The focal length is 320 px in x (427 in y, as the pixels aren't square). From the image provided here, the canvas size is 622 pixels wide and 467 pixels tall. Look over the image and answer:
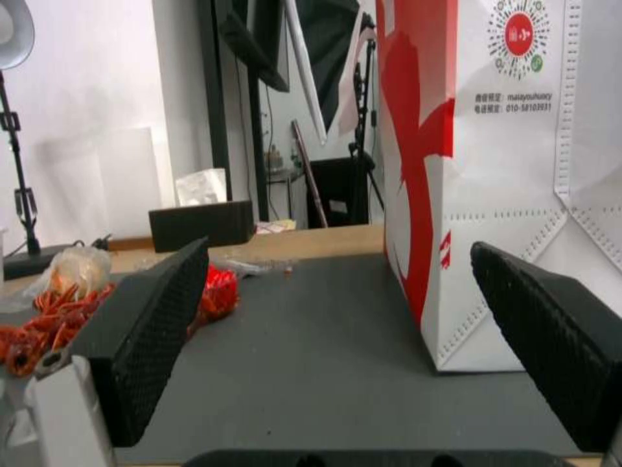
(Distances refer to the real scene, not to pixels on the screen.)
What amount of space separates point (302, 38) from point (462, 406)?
121.7cm

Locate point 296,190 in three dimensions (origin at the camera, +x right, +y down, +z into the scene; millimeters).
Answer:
(-99, -228, 2202)

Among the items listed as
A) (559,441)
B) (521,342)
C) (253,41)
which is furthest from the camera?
(253,41)

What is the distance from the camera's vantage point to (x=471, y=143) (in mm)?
223

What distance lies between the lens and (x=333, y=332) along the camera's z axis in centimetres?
34.0

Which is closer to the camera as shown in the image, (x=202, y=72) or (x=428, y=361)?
(x=428, y=361)

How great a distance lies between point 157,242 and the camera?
0.752 meters

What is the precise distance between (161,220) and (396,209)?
1.965 feet

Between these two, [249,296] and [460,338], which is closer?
[460,338]

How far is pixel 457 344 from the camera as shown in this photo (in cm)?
24.3

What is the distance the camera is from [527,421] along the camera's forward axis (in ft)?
0.659

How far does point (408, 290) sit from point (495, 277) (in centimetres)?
22.2

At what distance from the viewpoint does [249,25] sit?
0.876 m

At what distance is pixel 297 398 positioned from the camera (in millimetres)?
254

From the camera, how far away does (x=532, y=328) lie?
0.089 metres

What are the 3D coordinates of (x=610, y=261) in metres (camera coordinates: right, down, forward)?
(0.213, 0.015, 0.220)

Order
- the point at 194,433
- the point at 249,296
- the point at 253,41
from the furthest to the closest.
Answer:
the point at 253,41, the point at 249,296, the point at 194,433

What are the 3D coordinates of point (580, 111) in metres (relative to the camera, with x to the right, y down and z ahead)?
(0.186, -0.063, 0.213)

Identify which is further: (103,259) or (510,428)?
(103,259)

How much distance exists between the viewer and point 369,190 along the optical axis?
2351mm

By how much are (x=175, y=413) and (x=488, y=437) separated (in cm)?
23.0

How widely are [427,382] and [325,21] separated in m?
1.261
